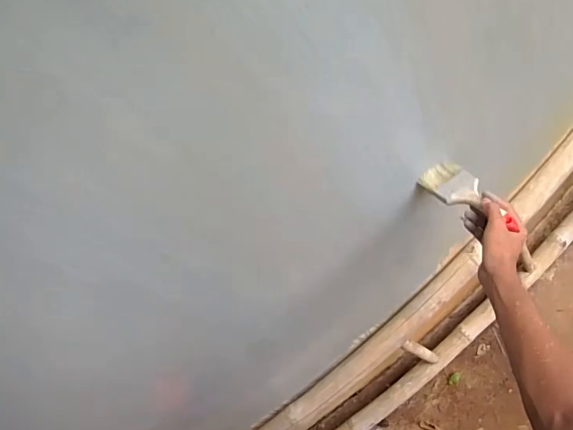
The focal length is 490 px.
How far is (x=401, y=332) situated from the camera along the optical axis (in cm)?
111.9

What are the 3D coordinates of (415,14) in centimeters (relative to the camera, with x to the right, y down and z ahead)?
(15.7, -23.4, 52.6)

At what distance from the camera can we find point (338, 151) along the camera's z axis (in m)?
0.62

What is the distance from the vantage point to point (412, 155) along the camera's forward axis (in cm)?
72.6

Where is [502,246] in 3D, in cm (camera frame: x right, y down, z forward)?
(30.2, 4.8, 62.9)

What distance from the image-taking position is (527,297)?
1.834 feet

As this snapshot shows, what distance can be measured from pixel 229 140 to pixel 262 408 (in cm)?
89.0

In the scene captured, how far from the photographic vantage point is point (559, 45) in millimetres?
806

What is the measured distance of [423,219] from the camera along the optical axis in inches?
35.53

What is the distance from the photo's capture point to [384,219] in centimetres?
81.6

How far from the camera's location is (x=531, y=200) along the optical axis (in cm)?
112.0

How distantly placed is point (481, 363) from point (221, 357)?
0.98 metres

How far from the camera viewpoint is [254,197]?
579 mm

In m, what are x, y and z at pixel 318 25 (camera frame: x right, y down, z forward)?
(0.034, -0.188, 0.456)
